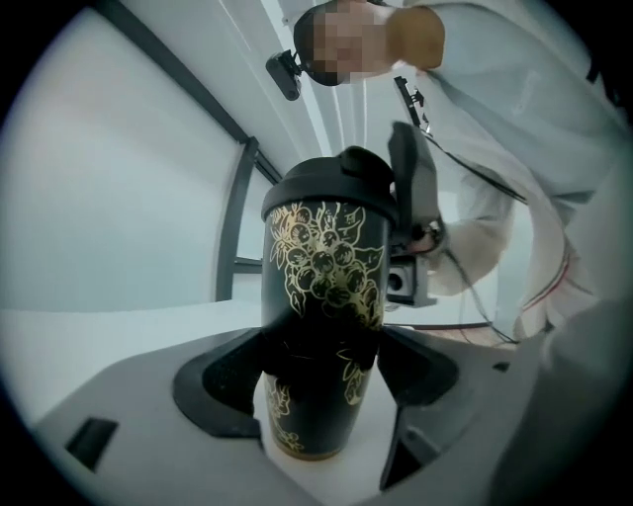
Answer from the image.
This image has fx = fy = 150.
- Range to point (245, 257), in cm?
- Depth: 108.1 cm.
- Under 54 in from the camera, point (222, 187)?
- Yes
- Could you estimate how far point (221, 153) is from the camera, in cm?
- 73.6 cm, roughly.
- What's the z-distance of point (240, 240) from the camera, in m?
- The camera is 1.027 m from point (240, 240).
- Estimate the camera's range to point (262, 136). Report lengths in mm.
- Roughly 944 mm from the viewpoint.
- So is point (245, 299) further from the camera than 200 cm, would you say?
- No
